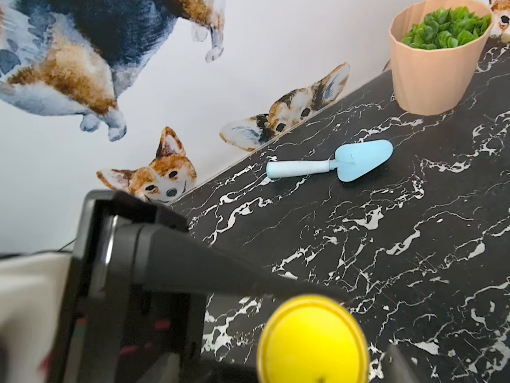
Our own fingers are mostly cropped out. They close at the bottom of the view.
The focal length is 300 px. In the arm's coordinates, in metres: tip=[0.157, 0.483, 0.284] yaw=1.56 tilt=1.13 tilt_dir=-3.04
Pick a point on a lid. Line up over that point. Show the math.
Lid: pixel (313, 360)
Going straight down, the gripper lands at: (286, 369)
Offset right in the picture ≈ 0.010 m
Offset up in the picture ≈ 0.000 m
Picture right, in the arm's axes = (cos(yaw), sin(yaw)) = (cos(1.56), sin(1.56)) = (0.011, 1.000)
Picture up, in the arm's axes = (-sin(yaw), cos(yaw)) = (-1.000, 0.011)
Move = offset right × picture right + offset up × picture up = 0.010 × (0.011, 1.000) + 0.000 × (-1.000, 0.011) = (0.000, 0.010) m
Target = tip + move = (0.157, 0.483) + (0.000, 0.010) = (0.157, 0.493) m
Length of the move = √(0.000² + 0.010²) = 0.010 m
Lined up before the move (within 0.02 m)? 0.010 < 0.02, so yes
